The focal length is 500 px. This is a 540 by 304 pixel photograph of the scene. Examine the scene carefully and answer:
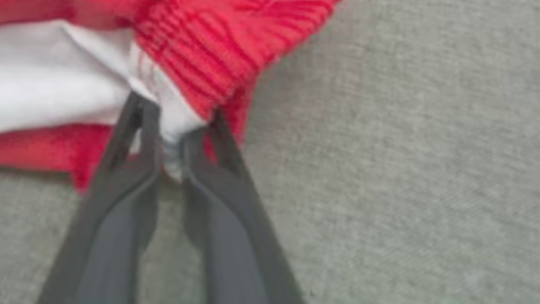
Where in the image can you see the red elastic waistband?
(204,54)

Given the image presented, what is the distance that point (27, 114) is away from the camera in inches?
4.11

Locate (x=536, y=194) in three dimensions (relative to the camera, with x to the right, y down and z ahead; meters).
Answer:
(0.060, 0.009, 0.129)

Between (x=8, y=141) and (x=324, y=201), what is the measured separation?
7.4cm

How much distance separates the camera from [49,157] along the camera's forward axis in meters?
0.11

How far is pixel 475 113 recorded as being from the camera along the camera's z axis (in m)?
0.14

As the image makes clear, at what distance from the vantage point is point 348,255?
0.374ft

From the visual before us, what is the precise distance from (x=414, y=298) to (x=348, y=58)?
64 mm

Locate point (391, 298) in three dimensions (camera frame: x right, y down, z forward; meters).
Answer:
(0.023, 0.028, 0.111)

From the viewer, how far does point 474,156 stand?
0.13m

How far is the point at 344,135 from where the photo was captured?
0.426 feet

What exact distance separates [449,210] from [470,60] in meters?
0.05

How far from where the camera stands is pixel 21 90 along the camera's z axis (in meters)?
0.10

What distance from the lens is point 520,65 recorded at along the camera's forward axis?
0.496ft
